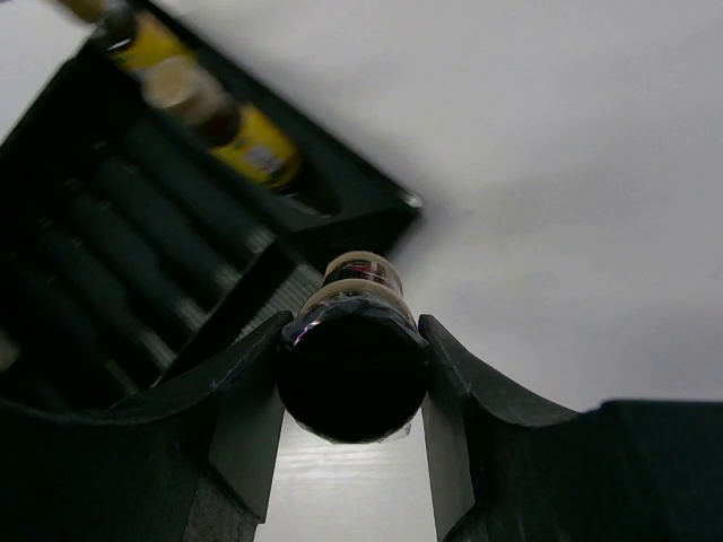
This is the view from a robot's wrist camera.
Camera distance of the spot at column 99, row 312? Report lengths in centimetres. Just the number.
39.6
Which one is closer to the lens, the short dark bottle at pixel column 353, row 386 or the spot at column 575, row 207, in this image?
short dark bottle at pixel column 353, row 386
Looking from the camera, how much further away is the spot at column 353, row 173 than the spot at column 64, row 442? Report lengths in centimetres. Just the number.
32.4
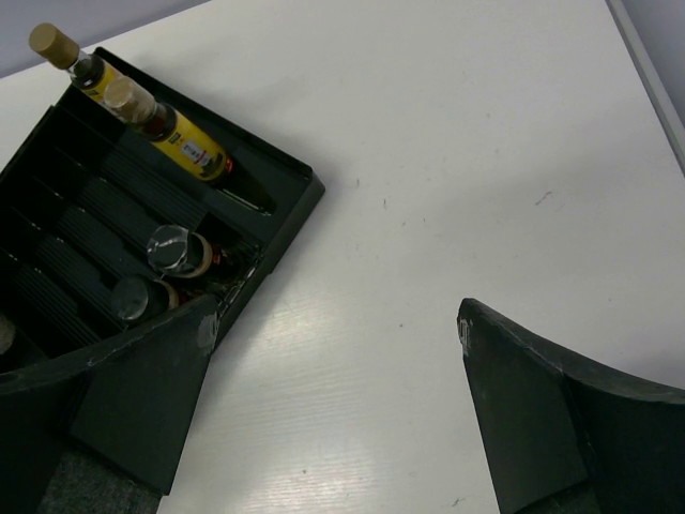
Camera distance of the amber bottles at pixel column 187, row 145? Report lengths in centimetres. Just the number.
39.5
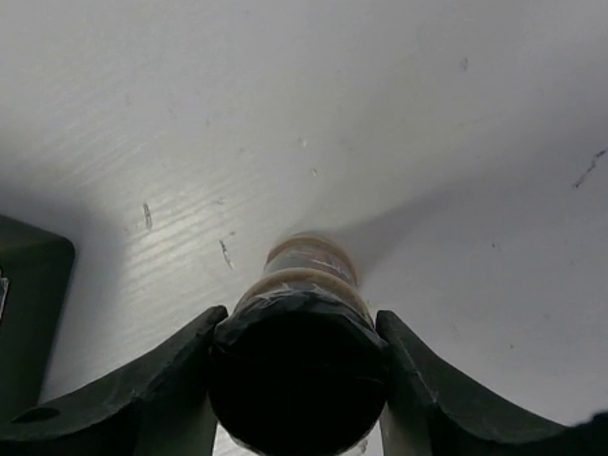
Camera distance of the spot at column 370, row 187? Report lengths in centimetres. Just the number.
21.4
